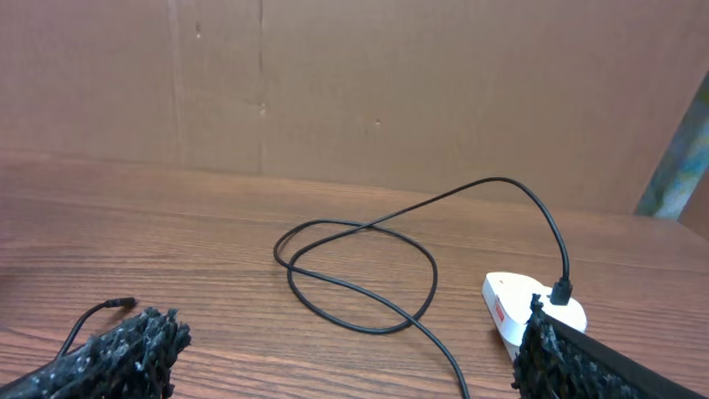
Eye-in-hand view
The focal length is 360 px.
### How far does the camera sit from point (326, 28)?
a) 21.1 in
b) 10.4 in
a) 21.1 in

### which one closer to camera, point (302, 222) or point (171, 280)?
a) point (302, 222)
b) point (171, 280)
b) point (171, 280)

### Camera-to-point (638, 38) range?
a) 10.4 in
b) 76.7 in
c) 20.2 in
d) 39.4 in
c) 20.2 in

### Please tell me the depth of point (265, 372) as seen from the camera.
a) 11.2 in
b) 6.5 in
a) 11.2 in

### Work out how far point (115, 159) is from the camera's viewpoint.
a) 25.4 in
b) 94.7 in
c) 49.0 in
d) 13.1 in
a) 25.4 in

### In the actual world, point (497, 307) is how far from point (265, 372)?
a) 31.3 in
b) 4.2 in
c) 16.0 in
d) 8.2 in
d) 8.2 in

### Range to point (497, 307)?
a) 12.7 in
b) 8.6 in
a) 12.7 in

